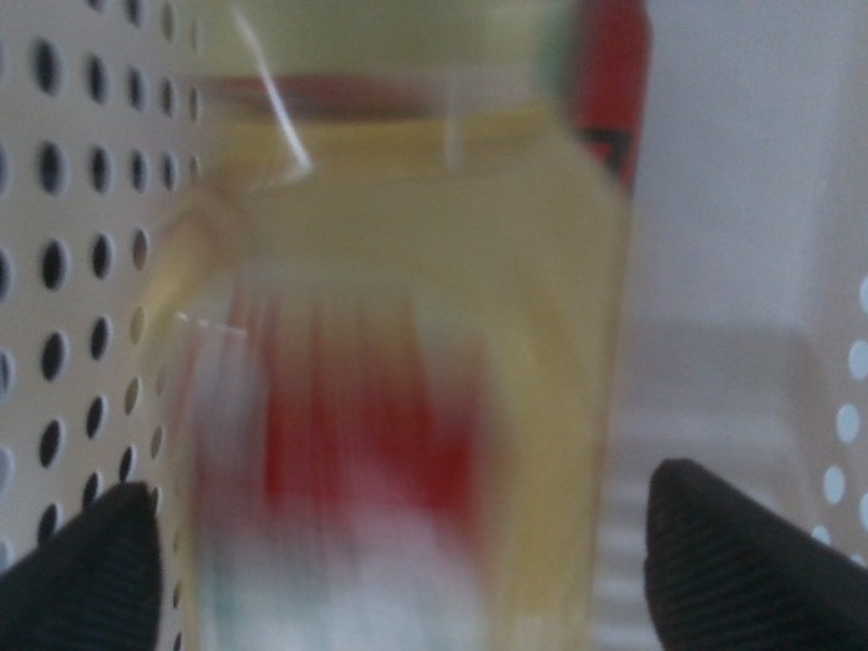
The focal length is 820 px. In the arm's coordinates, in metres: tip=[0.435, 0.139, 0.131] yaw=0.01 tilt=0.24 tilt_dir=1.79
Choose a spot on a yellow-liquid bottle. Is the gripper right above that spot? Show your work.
Yellow-liquid bottle: at (402, 326)
Going straight down, the gripper lands at: (421, 397)
Gap right in the picture: about -0.005 m
Gap up in the picture: about 0.018 m
Picture right, in the arm's axes = (cos(yaw), sin(yaw)) = (cos(0.01), sin(0.01)) = (1.000, 0.010)
Picture up, in the arm's axes = (-sin(yaw), cos(yaw)) = (-0.010, 1.000)
Move = gap right * picture right + gap up * picture up = -0.005 * (1.000, 0.010) + 0.018 * (-0.010, 1.000) = (-0.005, 0.018) m
Goal = tip + move = (0.435, 0.139) + (-0.005, 0.018) = (0.430, 0.157) m
Distance to move = sqrt((-0.005)^2 + 0.018^2) = 0.019 m
Lined up (within 0.02 m)? 0.019 < 0.02, so yes
